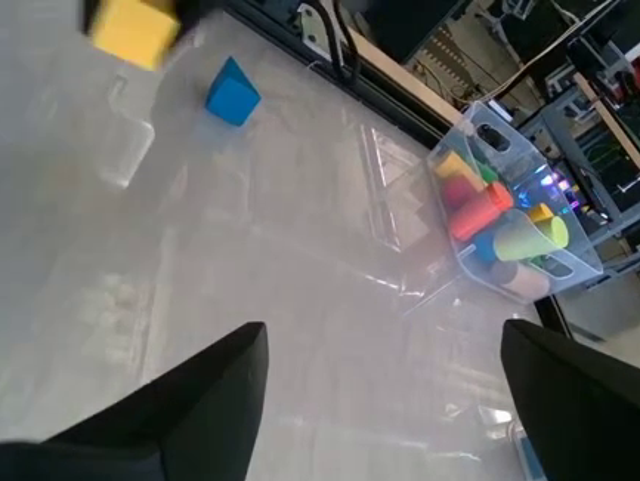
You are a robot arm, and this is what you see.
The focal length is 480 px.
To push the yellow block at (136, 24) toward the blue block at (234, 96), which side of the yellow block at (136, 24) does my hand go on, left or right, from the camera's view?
Left
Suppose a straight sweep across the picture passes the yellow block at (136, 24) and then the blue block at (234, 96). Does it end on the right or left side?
Right
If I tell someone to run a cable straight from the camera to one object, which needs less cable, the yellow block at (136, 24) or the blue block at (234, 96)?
The yellow block
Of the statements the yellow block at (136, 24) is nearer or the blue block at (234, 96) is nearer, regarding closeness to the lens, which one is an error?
The blue block is nearer
